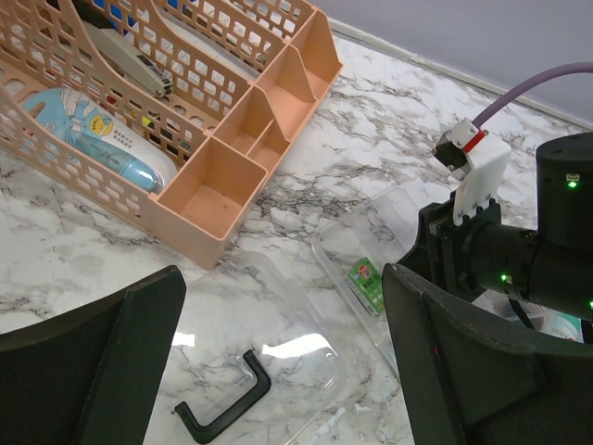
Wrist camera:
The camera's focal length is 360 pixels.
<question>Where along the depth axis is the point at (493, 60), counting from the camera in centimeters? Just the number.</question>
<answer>63.7</answer>
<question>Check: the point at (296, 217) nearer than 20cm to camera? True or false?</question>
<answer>False</answer>
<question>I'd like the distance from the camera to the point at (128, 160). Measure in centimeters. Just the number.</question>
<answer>34.8</answer>
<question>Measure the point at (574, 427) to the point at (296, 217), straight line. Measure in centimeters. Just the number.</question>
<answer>37.9</answer>
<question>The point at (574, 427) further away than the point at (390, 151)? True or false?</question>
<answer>False</answer>
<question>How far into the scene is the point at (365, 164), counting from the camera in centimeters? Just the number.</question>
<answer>49.0</answer>
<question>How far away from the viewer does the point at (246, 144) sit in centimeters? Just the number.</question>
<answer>43.1</answer>
